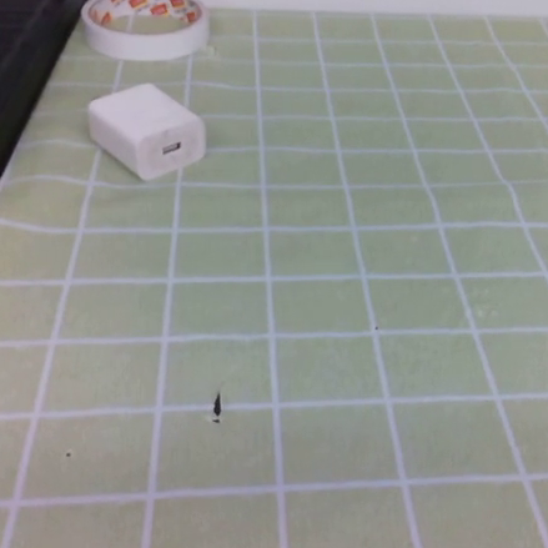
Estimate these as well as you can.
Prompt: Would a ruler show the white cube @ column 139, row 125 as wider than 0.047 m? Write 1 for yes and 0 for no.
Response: 1

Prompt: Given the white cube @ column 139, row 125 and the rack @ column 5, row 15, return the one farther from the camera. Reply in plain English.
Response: Measured from the camera, the farther of the white cube @ column 139, row 125 and the rack @ column 5, row 15 is the rack.

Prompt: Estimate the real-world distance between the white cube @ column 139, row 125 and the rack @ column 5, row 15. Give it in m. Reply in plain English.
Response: A straight line from the white cube @ column 139, row 125 to the rack @ column 5, row 15 would be 0.183 m long.

